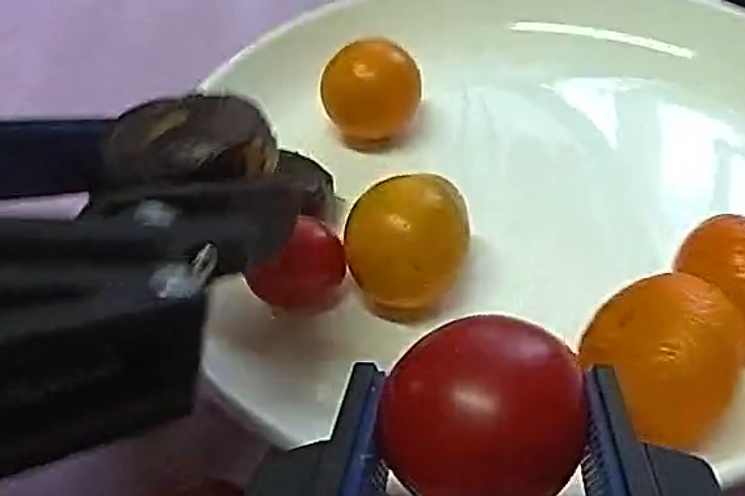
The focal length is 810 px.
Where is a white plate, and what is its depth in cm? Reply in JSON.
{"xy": [594, 116], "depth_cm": 31.1}
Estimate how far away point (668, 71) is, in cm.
32.5
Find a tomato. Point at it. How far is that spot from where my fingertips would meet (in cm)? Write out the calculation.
Where the fingertips would meet: at (492, 406), depth: about 12.9 cm
Tomato: at (484, 400), depth: about 10.4 cm
Ahead = object depth - fingertip depth = 10.4 - 12.9 = -2.5 cm
Right of the fingertips: about -0.1 cm
Down from the fingertips: about -0.8 cm
Total distance = sqrt(ahead^2 + right^2 + down^2) = sqrt((-2.5)^2 + (-0.1)^2 + (-0.8)^2) = 2.6 cm
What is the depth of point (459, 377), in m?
0.11
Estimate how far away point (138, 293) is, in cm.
9.2
